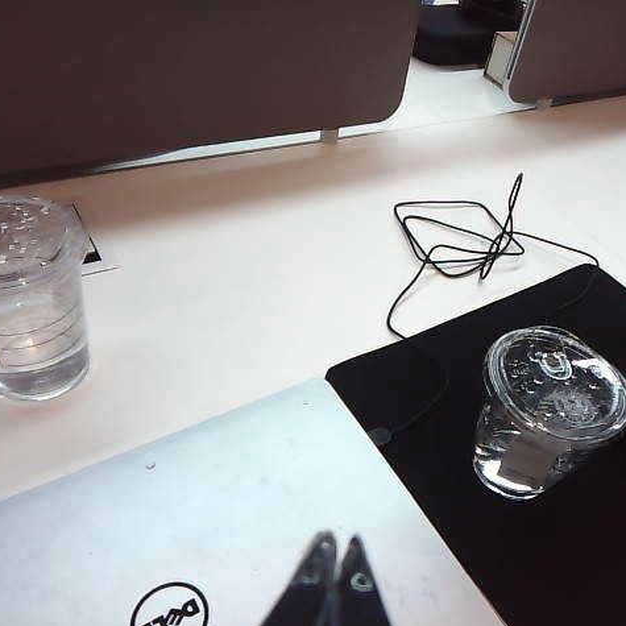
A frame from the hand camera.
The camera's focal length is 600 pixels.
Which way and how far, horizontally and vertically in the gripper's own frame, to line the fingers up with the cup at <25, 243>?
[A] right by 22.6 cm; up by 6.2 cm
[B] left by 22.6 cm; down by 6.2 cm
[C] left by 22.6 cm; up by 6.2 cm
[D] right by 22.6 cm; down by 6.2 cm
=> [B]
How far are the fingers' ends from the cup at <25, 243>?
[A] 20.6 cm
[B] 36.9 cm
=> [B]
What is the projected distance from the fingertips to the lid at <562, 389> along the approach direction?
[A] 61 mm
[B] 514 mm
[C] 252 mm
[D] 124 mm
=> [C]
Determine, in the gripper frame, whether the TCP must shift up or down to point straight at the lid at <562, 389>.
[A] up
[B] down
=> [B]
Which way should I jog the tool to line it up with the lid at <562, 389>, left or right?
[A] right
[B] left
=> [A]
